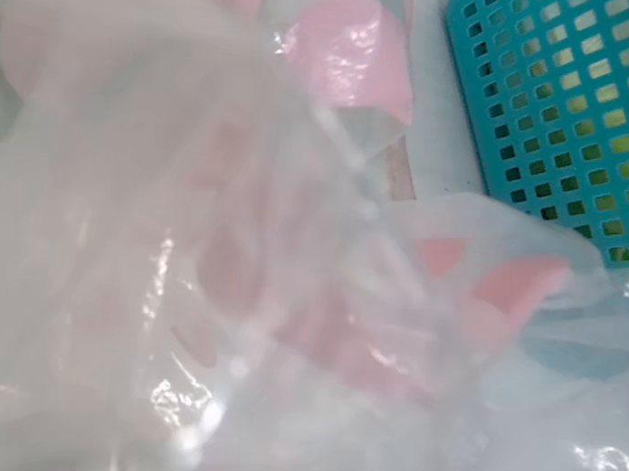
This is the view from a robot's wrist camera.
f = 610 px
**Question:** In this image, is the spot at column 563, row 18 over 70 cm away from the camera? (Y/N)
**Answer:** N

**Question:** Is the camera more than 70 cm away from the spot at column 624, row 94? (Y/N)
**Answer:** N

**Question:** distance camera the spot at column 620, row 138
Use cm.
**Answer:** 31.6

**Question:** Checking: how far is the spot at column 559, row 65 from my camera right now (cm)?
**Answer:** 33.4

**Question:** What distance separates the spot at column 500, row 148 from the camera (cm)?
**Answer:** 36.0

